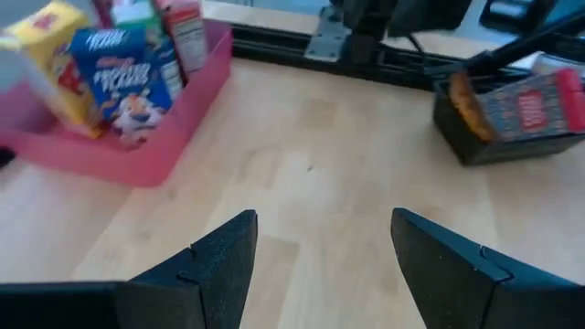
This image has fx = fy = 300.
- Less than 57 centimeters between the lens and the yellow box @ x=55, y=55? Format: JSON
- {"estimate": true}
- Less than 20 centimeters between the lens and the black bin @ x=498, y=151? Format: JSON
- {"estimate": false}
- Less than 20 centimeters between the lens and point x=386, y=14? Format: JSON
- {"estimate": false}
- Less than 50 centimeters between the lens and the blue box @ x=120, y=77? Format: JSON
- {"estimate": true}
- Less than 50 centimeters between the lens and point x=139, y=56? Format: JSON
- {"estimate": true}
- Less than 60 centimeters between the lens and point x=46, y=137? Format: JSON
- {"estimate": true}
